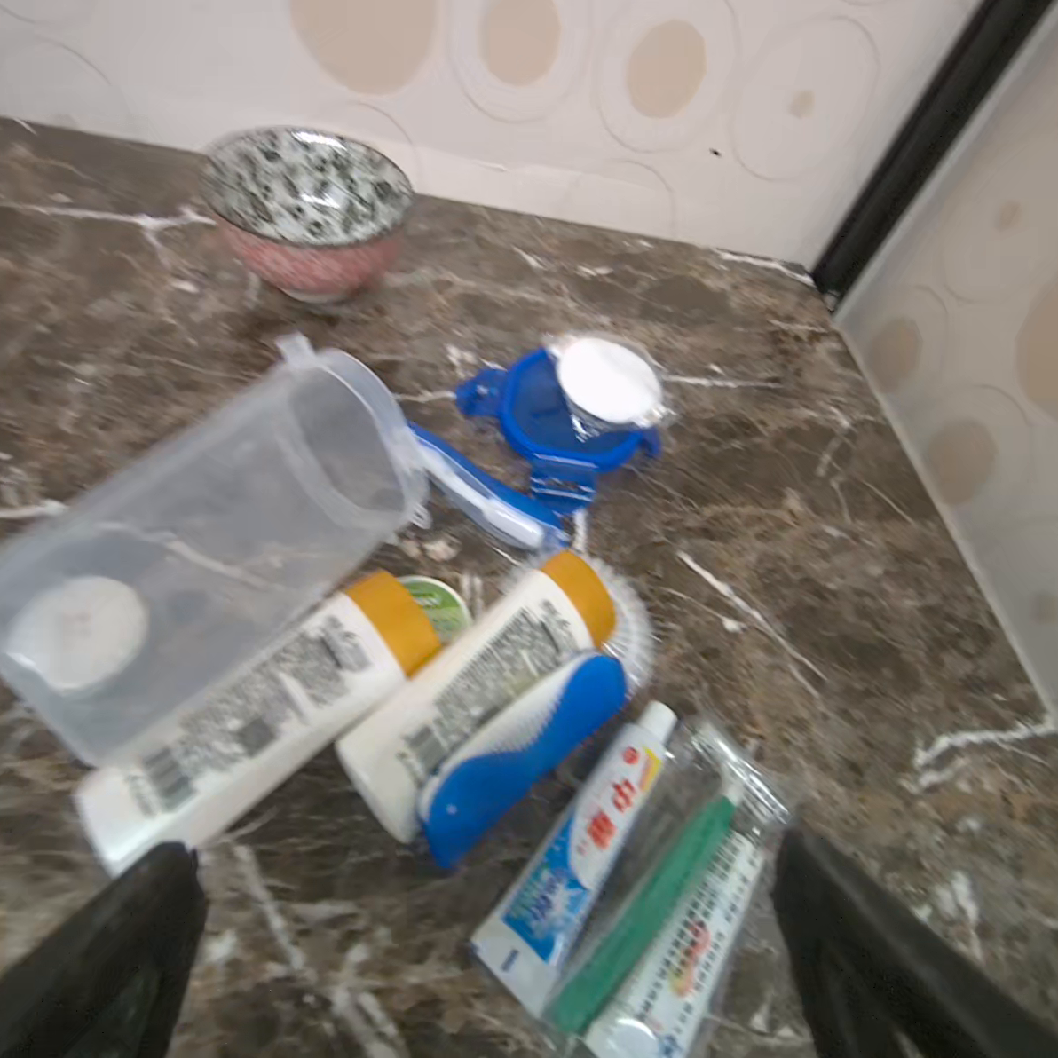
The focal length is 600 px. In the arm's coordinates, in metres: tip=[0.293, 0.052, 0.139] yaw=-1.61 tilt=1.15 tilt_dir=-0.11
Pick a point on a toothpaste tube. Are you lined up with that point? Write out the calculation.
Toothpaste tube: pixel (527, 937)
Going straight down, the gripper lands at: (425, 958)
Gap right in the picture ~ 0.033 m
Gap up in the picture ~ 0.006 m
Picture right, in the arm's axes = (cos(yaw), sin(yaw)) = (cos(-1.61), sin(-1.61)) = (-0.039, -0.999)
Picture up, in the arm's axes = (-sin(yaw), cos(yaw)) = (0.999, -0.039)
Move = gap right * picture right + gap up * picture up = 0.033 * (-0.039, -0.999) + 0.006 * (0.999, -0.039) = (0.005, -0.033) m
Goal = tip + move = (0.293, 0.052) + (0.005, -0.033) = (0.298, 0.019) m
Distance to move = sqrt(0.005**2 + (-0.033)**2) = 0.033 m
Lined up (within 0.02 m)? 0.033 >= 0.02, so no
